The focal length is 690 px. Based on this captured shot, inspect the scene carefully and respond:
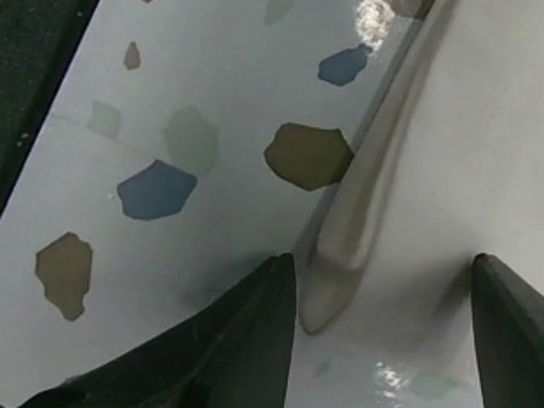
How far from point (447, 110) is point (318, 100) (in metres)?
0.028

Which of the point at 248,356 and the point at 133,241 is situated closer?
the point at 248,356

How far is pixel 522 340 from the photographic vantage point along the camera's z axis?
93 mm

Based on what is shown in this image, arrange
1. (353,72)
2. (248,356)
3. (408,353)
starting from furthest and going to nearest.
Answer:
(408,353) > (353,72) > (248,356)

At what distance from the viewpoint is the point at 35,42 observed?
0.132 metres

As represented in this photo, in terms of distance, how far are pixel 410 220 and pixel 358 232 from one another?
0.012 meters

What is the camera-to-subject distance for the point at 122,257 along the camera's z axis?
0.493 ft

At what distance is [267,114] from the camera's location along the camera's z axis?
0.142 meters

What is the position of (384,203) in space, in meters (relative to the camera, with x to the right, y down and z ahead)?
(0.024, 0.000, 0.145)

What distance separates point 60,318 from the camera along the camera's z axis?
15.4cm

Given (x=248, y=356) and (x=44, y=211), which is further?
(x=44, y=211)

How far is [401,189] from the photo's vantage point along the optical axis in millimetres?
145

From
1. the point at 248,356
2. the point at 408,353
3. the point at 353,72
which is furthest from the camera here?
the point at 408,353

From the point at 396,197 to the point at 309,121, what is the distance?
25 mm

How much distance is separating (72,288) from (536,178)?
0.104 meters

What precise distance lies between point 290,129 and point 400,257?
0.037 meters

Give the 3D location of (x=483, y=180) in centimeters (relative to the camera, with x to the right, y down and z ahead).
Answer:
(4.7, -0.5, 14.9)

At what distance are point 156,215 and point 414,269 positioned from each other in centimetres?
5.6

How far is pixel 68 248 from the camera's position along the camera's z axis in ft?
0.488

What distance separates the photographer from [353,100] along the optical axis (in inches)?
5.60

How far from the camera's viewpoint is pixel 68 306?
6.02 inches

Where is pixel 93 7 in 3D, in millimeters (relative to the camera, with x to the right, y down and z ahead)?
(-32, -36, 131)

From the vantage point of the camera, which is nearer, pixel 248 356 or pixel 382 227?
pixel 248 356
